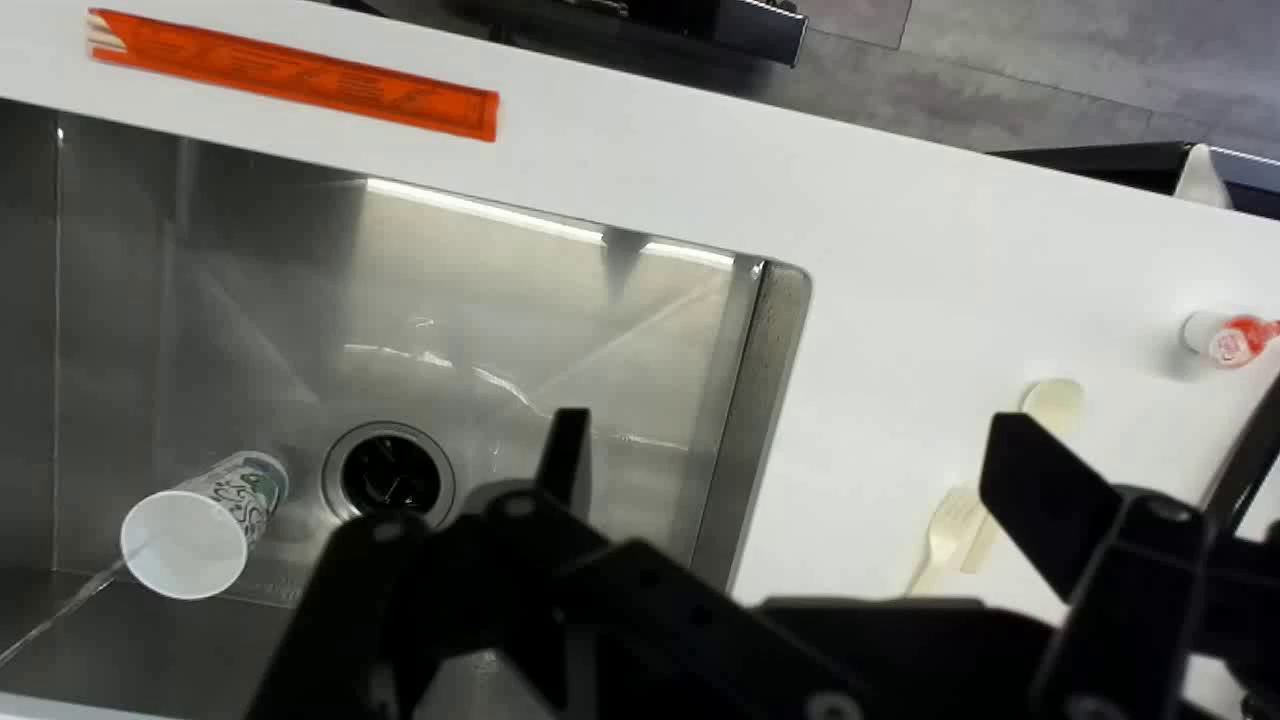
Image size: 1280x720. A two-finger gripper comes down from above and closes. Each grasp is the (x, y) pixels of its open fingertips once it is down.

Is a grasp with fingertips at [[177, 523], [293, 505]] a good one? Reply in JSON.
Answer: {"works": false, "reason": "finger_hits_object"}

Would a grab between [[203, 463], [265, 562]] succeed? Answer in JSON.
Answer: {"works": true}

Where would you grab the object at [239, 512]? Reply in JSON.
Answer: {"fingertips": [[204, 463], [262, 564]]}

